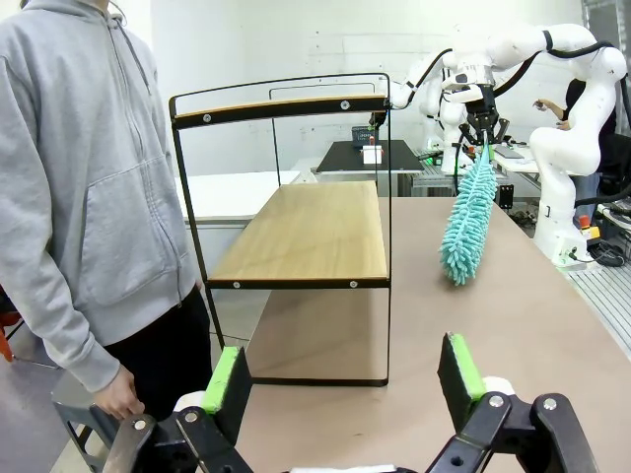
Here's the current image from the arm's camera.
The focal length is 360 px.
I need to know if pixel 514,443 is closer than 30 millimetres to the camera. Return a boolean. Answer: False
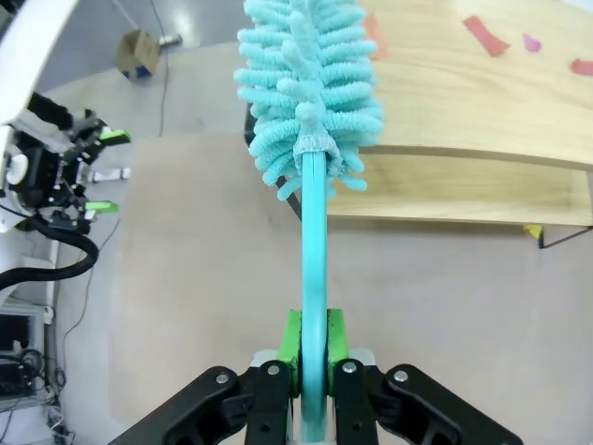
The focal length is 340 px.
I need to know if pixel 236,335 is closer than 1000 millimetres to the camera. Return a boolean. Answer: True
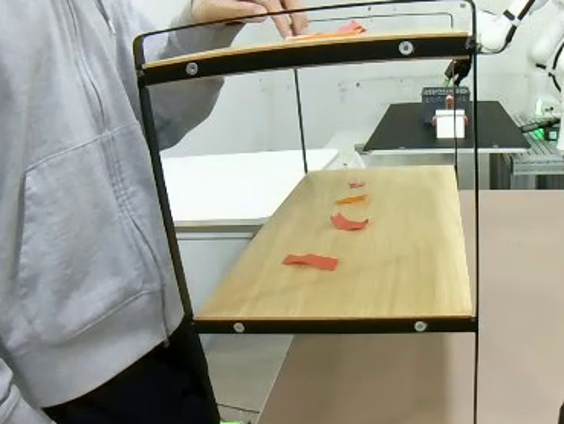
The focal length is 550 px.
I need to know if pixel 95,247 is closer than 200 millimetres to the camera. Return a boolean. Answer: False
